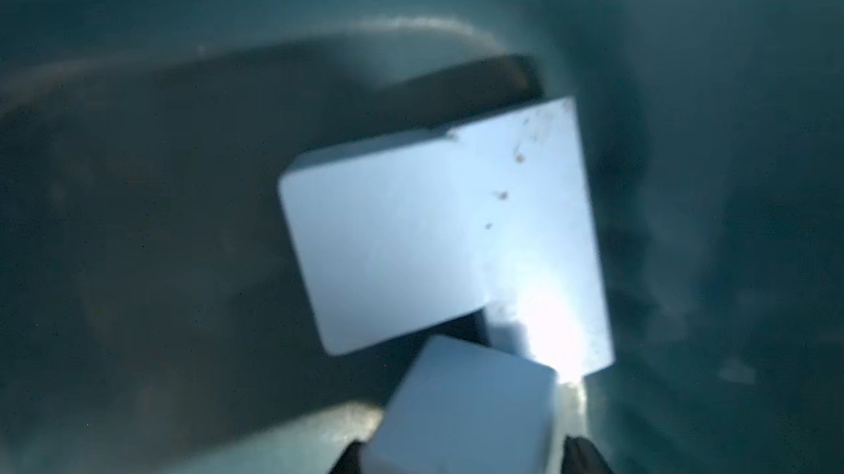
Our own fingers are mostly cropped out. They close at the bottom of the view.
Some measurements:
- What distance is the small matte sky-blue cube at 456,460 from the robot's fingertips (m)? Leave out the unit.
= 0.022
